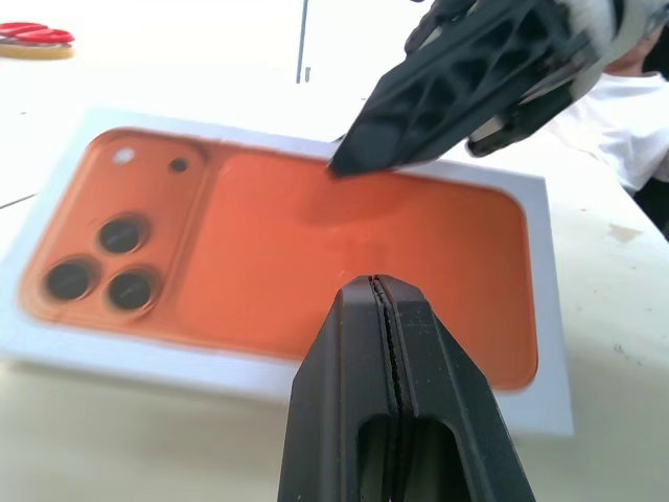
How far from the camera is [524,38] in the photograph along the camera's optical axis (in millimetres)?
112

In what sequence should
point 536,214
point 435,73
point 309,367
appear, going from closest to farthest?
point 309,367, point 435,73, point 536,214

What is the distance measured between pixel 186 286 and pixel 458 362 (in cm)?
9.0

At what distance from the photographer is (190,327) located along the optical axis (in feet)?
0.398

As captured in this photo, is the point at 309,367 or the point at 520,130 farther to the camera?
the point at 520,130

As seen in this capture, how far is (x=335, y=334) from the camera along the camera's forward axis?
7.1cm

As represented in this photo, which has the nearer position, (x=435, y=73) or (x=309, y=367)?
(x=309, y=367)

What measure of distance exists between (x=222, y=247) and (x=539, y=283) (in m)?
0.107

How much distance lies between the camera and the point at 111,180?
14.2cm

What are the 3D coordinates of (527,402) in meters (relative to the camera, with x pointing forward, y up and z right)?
(0.122, -0.045, 0.057)

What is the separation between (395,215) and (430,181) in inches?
0.78

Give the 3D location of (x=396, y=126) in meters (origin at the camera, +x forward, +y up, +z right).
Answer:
(0.123, 0.038, 0.018)

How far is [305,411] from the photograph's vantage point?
0.062 m

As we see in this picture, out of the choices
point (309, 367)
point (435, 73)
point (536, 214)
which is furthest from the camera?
point (536, 214)

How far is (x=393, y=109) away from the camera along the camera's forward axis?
118 millimetres

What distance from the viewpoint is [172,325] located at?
0.121m

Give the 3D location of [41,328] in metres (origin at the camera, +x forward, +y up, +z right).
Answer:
(0.120, -0.023, -0.087)

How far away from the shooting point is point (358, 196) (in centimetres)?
14.1

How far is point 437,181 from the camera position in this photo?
0.146 metres

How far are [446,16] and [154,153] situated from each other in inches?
4.58

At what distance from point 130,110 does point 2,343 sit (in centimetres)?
9.2

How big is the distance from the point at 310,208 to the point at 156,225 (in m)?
0.051
